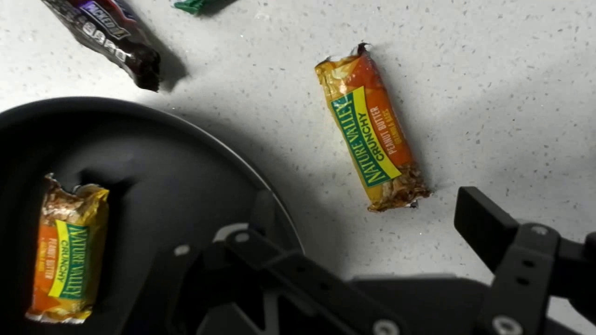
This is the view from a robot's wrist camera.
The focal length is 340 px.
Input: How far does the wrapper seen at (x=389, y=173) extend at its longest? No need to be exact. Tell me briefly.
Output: About 11 cm.
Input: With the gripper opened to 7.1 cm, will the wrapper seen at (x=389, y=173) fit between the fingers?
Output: Yes
